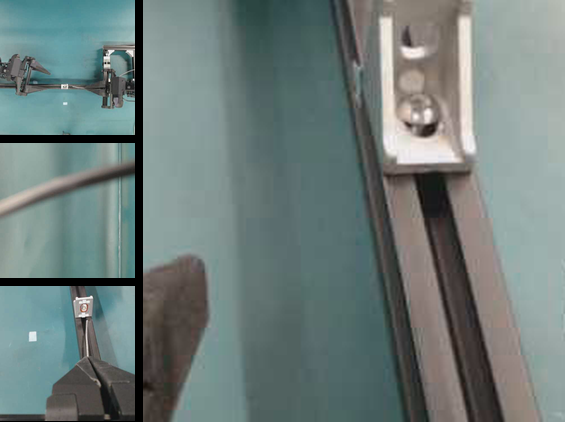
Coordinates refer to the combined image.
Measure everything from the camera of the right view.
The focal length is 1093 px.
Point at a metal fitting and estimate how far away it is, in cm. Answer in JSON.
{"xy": [427, 74], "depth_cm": 22.5}
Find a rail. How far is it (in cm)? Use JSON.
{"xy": [461, 351], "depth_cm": 19.1}
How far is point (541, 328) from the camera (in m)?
0.24
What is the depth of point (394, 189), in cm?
21.2
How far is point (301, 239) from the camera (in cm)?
24.9
